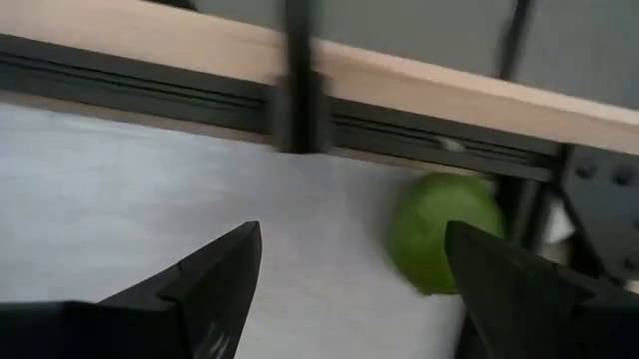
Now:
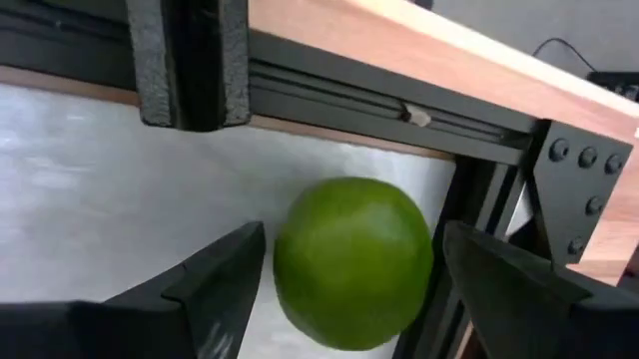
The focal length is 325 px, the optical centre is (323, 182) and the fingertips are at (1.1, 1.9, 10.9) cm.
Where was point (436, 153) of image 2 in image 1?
[475, 172]
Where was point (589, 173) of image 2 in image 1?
[628, 189]
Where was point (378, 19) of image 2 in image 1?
[425, 82]
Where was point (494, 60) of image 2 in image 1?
[522, 99]
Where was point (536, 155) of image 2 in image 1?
[562, 173]
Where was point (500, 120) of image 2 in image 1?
[526, 146]
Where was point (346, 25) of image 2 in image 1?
[400, 89]
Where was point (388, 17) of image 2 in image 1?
[433, 80]
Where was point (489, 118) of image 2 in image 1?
[515, 144]
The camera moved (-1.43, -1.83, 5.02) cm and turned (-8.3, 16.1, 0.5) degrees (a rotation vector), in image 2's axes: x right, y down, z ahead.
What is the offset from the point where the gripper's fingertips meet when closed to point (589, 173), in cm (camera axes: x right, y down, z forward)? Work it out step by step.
In image 1: (628, 189)
Lens distortion: small
With the camera's turn undone = (628, 189) rotated by (8.3, -16.1, -0.5) degrees = (490, 143)
Parallax in x = 490 - 589 = -99 px
Pixels from centre = 490 - 323 = 167 px
Depth = (focal length * move right - pixels from centre * move ahead) / parallax = (325 * (-1.43) - 167 * 5.02) / (-99) = (-464.75 - 838.34) / (-99) = -1303.09 / (-99) = 13.2 cm
Right of the camera ~ 11.0 cm
Down from the camera ~ -0.4 cm
From the fingertips = (right, down, depth) - fingertips = (11.0, -0.4, 13.2) - (1.1, 1.9, 10.9) = (9.9, -2.3, 2.3) cm
Between the fingers? no
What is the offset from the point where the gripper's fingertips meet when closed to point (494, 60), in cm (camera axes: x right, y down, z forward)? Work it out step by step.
In image 1: (522, 99)
Lens distortion: small
With the camera's turn undone = (522, 99) rotated by (8.3, -16.1, -0.5) degrees = (417, 58)
Parallax in x = 417 - 494 = -77 px
Pixels from centre = 417 - 323 = 94 px
Depth = (focal length * move right - pixels from centre * move ahead) / parallax = (325 * (-1.43) - 94 * 5.02) / (-77) = (-464.75 - 471.88) / (-77) = -936.63 / (-77) = 12.2 cm
Right of the camera = (x - centre x) * depth / focal length = (494 - 323) * 12.2 / 325 = 6.4 cm
Down from the camera = (y - centre y) * depth / focal length = (60 - 182) * 12.2 / 325 = -4.6 cm
From the fingertips = (right, down, depth) - fingertips = (6.4, -4.6, 12.2) - (1.1, 1.9, 10.9) = (5.3, -6.5, 1.3) cm
Between the fingers? no
